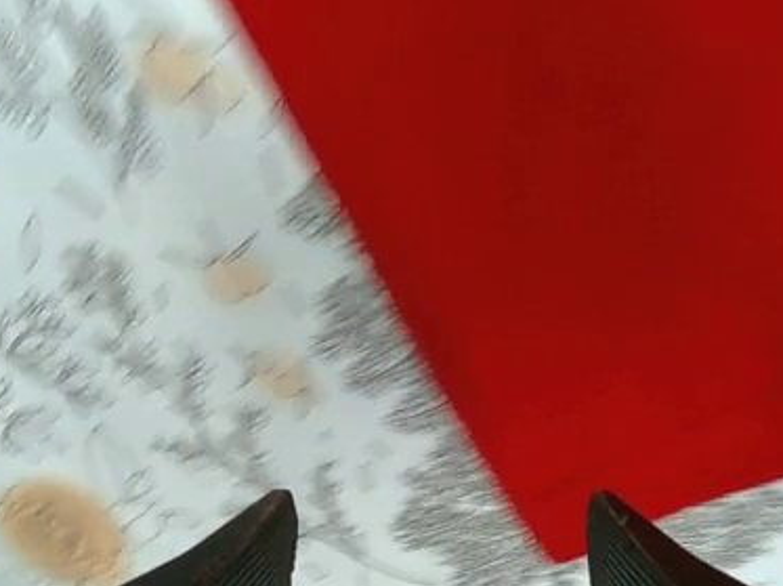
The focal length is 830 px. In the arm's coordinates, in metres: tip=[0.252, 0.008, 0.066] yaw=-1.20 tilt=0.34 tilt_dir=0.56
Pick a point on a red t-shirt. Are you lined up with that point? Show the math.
Red t-shirt: pixel (718, 158)
Going straight down, the gripper lands at: (452, 339)
Offset right in the image: about 0.054 m
Offset up in the image: about 0.045 m
Image right, in the arm's axes = (cos(yaw), sin(yaw)) = (cos(-1.20), sin(-1.20)) = (0.362, -0.932)
Image up, in the arm's axes = (-sin(yaw), cos(yaw)) = (0.932, 0.362)
Move = offset right * image right + offset up * image up = 0.054 * (0.362, -0.932) + 0.045 * (0.932, 0.362) = (0.061, -0.034) m
New position = tip + move = (0.252, 0.008) + (0.061, -0.034) = (0.313, -0.026) m
Distance to move = sqrt(0.061^2 + (-0.034)^2) = 0.070 m
Lined up (within 0.02 m)? 0.070 >= 0.02, so no
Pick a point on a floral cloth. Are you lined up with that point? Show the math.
Floral cloth: pixel (78, 309)
Going straight down, the gripper lands at: (452, 339)
Offset right in the image: about -0.093 m
Offset up in the image: about 0.004 m
Image right, in the arm's axes = (cos(yaw), sin(yaw)) = (cos(-1.20), sin(-1.20)) = (0.362, -0.932)
Image up, in the arm's axes = (-sin(yaw), cos(yaw)) = (0.932, 0.362)
Move = offset right * image right + offset up * image up = -0.093 * (0.362, -0.932) + 0.004 * (0.932, 0.362) = (-0.030, 0.088) m
New position = tip + move = (0.252, 0.008) + (-0.030, 0.088) = (0.222, 0.096) m
Distance to move = sqrt((-0.030)^2 + 0.088^2) = 0.093 m
Lined up (within 0.02 m)? 0.093 >= 0.02, so no
